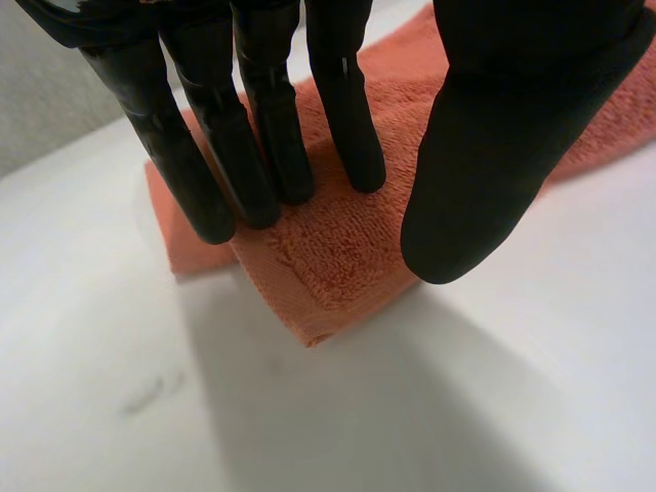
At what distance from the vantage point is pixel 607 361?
11.6cm

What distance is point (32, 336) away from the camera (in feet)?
0.70

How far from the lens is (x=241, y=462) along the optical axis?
0.12m

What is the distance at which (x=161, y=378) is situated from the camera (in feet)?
0.52

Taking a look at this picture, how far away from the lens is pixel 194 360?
6.22 inches

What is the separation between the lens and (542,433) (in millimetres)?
106

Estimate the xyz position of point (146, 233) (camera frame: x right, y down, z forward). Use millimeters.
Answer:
(-117, -10, 257)

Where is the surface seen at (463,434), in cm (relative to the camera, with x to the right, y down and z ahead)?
(3.6, 5.0, 10.8)

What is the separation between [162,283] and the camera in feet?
0.68

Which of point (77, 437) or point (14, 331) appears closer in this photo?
point (77, 437)

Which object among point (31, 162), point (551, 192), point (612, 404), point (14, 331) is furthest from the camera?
point (31, 162)

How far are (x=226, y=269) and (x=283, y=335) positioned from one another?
0.06 metres

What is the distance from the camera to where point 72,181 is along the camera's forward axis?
410 mm

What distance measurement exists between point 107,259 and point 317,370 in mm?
180

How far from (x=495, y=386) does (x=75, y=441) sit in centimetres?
14.9

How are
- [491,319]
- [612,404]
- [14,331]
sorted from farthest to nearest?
[14,331], [491,319], [612,404]

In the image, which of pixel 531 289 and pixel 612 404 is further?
pixel 531 289

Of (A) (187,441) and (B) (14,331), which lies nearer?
(A) (187,441)

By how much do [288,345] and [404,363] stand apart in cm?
4.4

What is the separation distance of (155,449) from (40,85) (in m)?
0.60

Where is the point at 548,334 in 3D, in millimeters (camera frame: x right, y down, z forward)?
(68, 26, 124)

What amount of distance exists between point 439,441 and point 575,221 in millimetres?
99

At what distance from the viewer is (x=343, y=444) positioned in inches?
4.54
